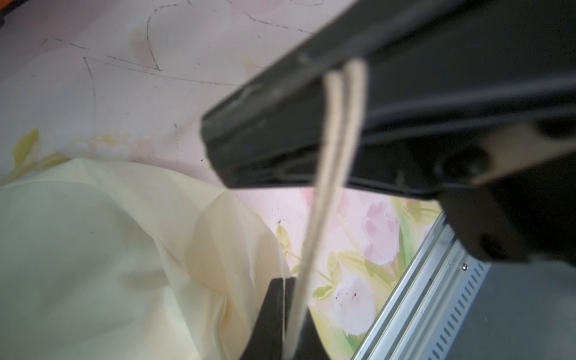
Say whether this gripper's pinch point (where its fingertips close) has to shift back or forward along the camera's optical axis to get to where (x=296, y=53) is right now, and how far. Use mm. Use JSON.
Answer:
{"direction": "back", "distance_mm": 59}

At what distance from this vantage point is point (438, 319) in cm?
28.0

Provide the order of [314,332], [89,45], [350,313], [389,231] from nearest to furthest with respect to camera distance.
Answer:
[314,332] < [89,45] < [350,313] < [389,231]

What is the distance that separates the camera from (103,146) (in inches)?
6.93

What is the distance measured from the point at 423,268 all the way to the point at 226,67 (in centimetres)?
34.9

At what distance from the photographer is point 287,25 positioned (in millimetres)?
235

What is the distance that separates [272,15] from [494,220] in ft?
0.854

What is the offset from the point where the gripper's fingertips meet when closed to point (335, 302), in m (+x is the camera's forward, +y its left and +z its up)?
(0.144, -0.061, -0.091)

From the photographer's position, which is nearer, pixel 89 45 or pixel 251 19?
pixel 89 45

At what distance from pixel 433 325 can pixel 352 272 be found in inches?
5.90

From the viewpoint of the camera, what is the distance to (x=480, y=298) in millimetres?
304

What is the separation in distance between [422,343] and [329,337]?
142 millimetres

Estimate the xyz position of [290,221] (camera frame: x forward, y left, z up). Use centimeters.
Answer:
(22.7, -0.7, -4.9)

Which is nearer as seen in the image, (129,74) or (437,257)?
(129,74)

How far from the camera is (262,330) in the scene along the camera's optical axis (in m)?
0.065

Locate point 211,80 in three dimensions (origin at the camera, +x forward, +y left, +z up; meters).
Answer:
(0.206, 0.074, 0.090)

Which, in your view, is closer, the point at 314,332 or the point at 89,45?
the point at 314,332

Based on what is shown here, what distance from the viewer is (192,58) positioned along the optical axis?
201mm

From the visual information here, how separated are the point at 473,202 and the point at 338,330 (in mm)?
238

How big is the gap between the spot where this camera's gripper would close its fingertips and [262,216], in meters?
0.124

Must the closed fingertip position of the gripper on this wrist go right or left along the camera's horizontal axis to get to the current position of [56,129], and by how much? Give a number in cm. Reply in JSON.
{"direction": "left", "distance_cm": 18.9}

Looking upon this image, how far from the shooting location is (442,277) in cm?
28.9

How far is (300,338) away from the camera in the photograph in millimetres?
61

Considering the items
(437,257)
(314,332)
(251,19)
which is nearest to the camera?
(314,332)

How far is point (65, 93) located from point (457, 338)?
52.9cm

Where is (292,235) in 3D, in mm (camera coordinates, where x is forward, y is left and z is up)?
(227, -9, -63)

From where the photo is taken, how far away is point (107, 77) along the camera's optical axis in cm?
17.9
